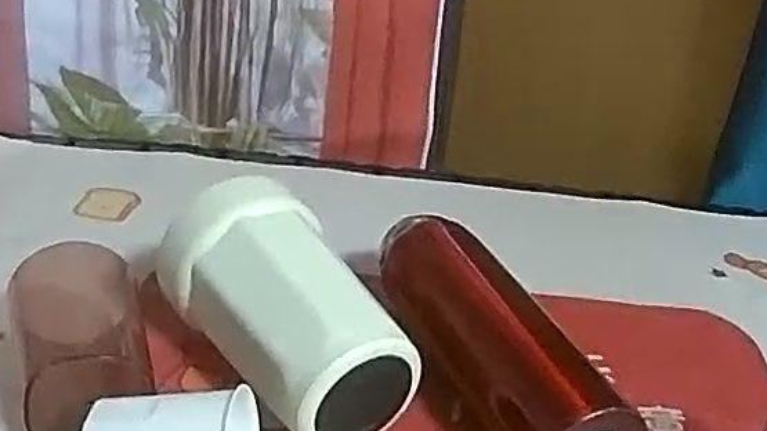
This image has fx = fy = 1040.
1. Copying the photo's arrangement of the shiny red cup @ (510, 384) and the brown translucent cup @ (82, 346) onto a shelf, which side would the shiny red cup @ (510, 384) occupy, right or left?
right
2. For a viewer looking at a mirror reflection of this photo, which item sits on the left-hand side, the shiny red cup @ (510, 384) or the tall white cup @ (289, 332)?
the shiny red cup
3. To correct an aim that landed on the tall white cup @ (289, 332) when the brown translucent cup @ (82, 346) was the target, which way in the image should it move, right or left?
left
